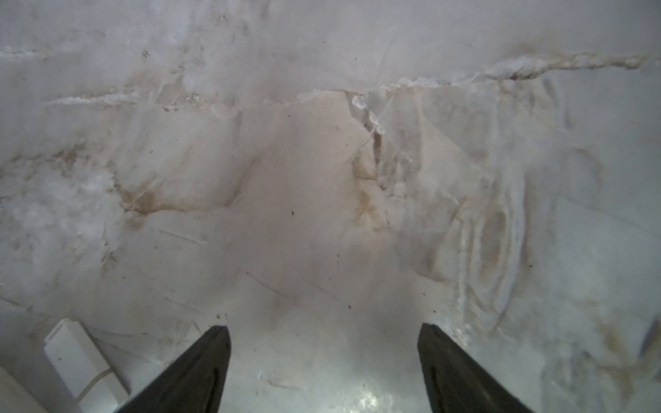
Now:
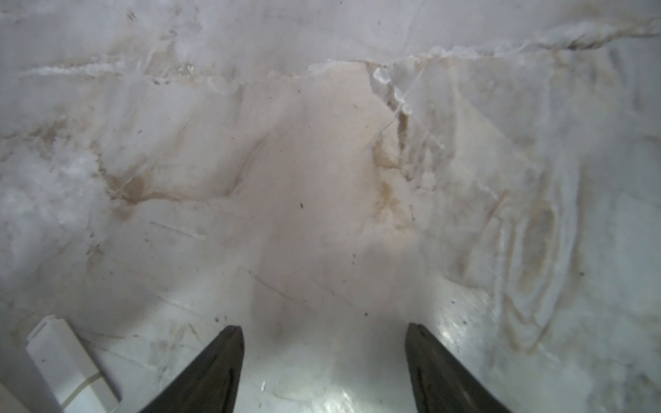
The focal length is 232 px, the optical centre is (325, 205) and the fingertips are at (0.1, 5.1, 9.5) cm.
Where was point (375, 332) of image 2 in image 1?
[358, 323]
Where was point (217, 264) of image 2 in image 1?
[218, 266]
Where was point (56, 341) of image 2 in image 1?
[71, 342]
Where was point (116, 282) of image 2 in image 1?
[127, 285]
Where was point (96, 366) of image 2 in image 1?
[107, 363]
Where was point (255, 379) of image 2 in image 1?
[252, 370]
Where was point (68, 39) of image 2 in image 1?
[89, 74]
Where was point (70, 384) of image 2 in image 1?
[83, 380]
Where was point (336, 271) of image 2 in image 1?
[323, 270]
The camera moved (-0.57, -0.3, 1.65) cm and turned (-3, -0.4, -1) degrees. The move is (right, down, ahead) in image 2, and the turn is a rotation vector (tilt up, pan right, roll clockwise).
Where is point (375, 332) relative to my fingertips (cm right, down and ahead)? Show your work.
Match in image 1: (358, 323)
Lens distortion: small
Corrected for the turn = (358, 323) rotated by (3, 0.4, 1) degrees = (357, 309)
Parallax in y = 309 - 332 = -23 px
Pixels from centre = 309 - 205 = 104 px
Depth = (focal length * move down - pixels from centre * move ahead) / parallax = (232 * (-0.3) - 104 * 1.65) / (-23) = (-69.6 - 171.6) / (-23) = -241.2 / (-23) = 10.5 cm
Right of the camera: about 2.2 cm
Down from the camera: about 5.4 cm
Offset = (right, down, depth) - fingertips = (2.2, 5.4, 10.5) - (0.1, 5.1, 9.5) = (2.1, 0.3, 1.0) cm
Between the fingers? maybe
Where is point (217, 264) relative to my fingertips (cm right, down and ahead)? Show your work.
Match in image 1: (218, 266)
Lens distortion: small
Corrected for the turn = (218, 266) rotated by (3, 0.4, 1) degrees = (220, 251)
Parallax in y = 251 - 264 = -13 px
Pixels from centre = 251 - 205 = 46 px
Depth = (focal length * move down - pixels from centre * move ahead) / parallax = (232 * (-0.3) - 46 * 1.65) / (-13) = (-69.6 - 75.9) / (-13) = -145.5 / (-13) = 11.2 cm
Right of the camera = (x - centre x) * depth / focal length = (217 - 325) * 11.2 / 232 = -5.2 cm
Down from the camera = (y - centre y) * depth / focal length = (264 - 205) * 11.2 / 232 = 2.8 cm
Offset = (right, down, depth) - fingertips = (-5.2, 2.8, 11.2) - (0.1, 5.1, 9.5) = (-5.3, -2.3, 1.7) cm
Between the fingers? no
